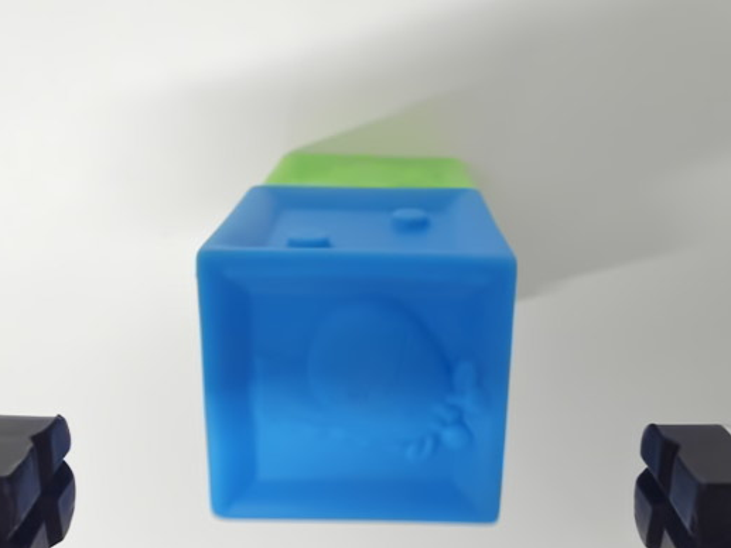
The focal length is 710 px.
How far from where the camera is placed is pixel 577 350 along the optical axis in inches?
9.18

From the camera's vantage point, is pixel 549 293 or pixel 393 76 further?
pixel 549 293

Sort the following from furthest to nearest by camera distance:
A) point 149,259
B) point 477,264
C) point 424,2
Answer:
1. point 149,259
2. point 424,2
3. point 477,264

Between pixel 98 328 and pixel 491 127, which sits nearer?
pixel 491 127

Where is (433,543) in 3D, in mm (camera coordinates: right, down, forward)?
(24, 95, 258)

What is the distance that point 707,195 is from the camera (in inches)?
8.51

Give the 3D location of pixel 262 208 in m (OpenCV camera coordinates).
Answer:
(-0.022, -0.014, 0.152)

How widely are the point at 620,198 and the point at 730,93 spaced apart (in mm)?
42

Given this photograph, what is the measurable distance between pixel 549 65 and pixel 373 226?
0.317ft

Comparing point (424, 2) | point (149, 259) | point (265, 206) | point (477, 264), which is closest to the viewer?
point (477, 264)

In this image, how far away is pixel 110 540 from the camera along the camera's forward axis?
25.9 centimetres

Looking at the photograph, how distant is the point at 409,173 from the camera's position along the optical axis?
0.198m

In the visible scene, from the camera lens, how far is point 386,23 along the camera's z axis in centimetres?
20.2

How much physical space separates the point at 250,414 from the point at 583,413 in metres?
0.147

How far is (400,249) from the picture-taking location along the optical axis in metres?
0.122

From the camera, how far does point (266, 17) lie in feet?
0.662

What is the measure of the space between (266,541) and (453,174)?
14.9cm

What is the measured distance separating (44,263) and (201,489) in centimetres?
9.3

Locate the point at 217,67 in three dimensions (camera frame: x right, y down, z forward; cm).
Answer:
(-4.3, -6.0, 20.6)

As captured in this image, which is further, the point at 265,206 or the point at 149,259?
the point at 149,259

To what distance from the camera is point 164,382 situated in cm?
23.9

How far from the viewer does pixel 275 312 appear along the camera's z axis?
12.2 centimetres

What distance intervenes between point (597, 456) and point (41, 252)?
0.194m
